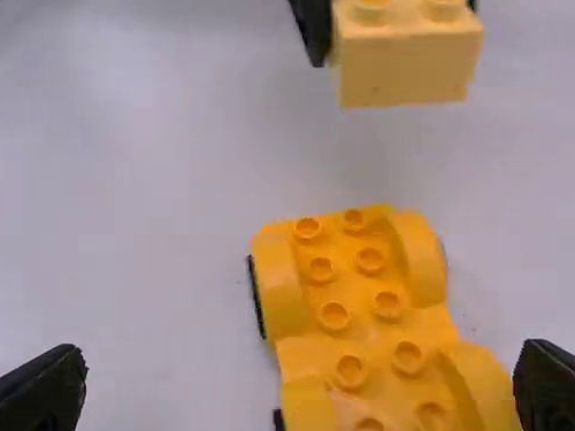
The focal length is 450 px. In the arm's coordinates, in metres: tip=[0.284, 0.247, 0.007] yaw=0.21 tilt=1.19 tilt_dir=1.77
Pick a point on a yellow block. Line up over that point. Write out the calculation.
Yellow block: pixel (407, 39)
Spot straight below the gripper: (302, 396)
Offset right in the picture ≈ 0.022 m
Offset up in the picture ≈ 0.055 m
Picture right, in the arm's axes = (cos(yaw), sin(yaw)) = (cos(0.21), sin(0.21)) = (0.978, 0.208)
Picture up, in the arm's axes = (-sin(yaw), cos(yaw)) = (-0.208, 0.978)
Move = offset right × picture right + offset up × picture up = 0.022 × (0.978, 0.208) + 0.055 × (-0.208, 0.978) = (0.010, 0.058) m
Goal = tip + move = (0.284, 0.247) + (0.010, 0.058) = (0.294, 0.305) m
Length of the move = √(0.010² + 0.058²) = 0.059 m
Lined up before moving (within 0.02 m)? 0.059 ≥ 0.02, so no
